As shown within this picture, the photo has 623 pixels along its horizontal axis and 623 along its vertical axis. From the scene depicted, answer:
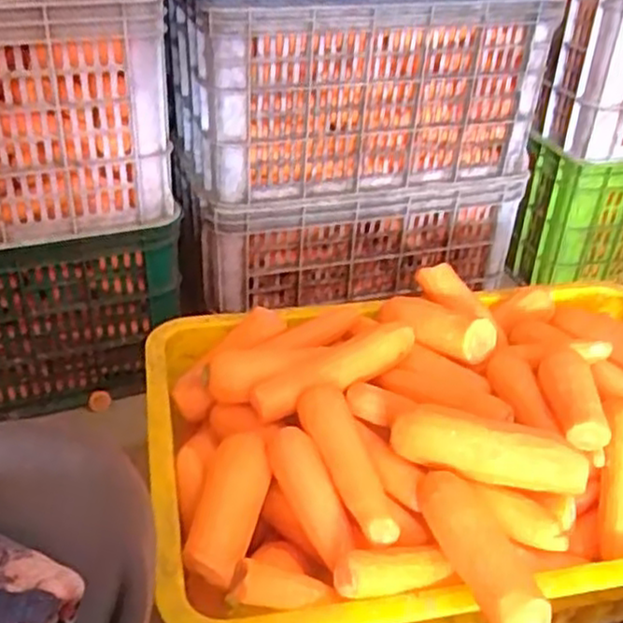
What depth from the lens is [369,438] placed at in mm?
556

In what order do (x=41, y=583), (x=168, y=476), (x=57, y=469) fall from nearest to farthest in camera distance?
(x=41, y=583) → (x=57, y=469) → (x=168, y=476)

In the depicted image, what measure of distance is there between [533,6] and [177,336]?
601 millimetres

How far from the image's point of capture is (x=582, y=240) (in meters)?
1.18

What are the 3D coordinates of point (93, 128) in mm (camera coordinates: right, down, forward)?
(-243, -204, 804)

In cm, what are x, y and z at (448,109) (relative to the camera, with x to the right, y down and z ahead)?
(18.4, -27.0, 97.2)

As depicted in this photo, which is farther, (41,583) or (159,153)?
(159,153)

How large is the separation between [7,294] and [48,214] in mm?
126

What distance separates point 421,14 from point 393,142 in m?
0.17

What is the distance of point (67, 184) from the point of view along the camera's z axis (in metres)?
0.83

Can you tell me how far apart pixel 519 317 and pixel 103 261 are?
51.5 centimetres

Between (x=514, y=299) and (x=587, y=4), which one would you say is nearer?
(x=514, y=299)

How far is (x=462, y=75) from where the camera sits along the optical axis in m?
0.96

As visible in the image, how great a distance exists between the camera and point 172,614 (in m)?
0.44

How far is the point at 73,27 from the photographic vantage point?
2.379ft

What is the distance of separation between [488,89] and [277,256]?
36.4 cm

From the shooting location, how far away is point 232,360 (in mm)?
588

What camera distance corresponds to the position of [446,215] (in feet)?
3.40

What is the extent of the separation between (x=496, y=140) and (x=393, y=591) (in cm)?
72.9

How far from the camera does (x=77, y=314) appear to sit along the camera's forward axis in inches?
36.85

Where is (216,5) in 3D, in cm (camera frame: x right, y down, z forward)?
(-10.6, -34.0, 80.3)

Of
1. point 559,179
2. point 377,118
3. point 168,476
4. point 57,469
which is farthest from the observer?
point 559,179

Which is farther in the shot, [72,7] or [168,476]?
[72,7]
